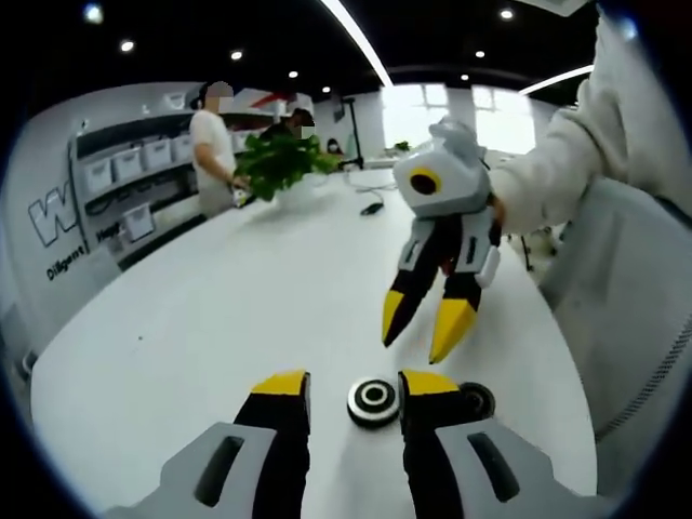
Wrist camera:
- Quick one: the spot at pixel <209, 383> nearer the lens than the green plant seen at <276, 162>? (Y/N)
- Y
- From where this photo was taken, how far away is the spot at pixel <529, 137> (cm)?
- 326.1 cm, roughly.
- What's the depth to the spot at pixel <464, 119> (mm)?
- Roughly 3693 mm from the viewpoint.
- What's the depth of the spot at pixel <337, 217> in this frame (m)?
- It's roughly 0.632 m from the lens.
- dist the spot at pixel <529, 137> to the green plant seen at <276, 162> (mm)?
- Straight line: 5457 mm.
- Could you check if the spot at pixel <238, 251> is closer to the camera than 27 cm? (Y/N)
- N
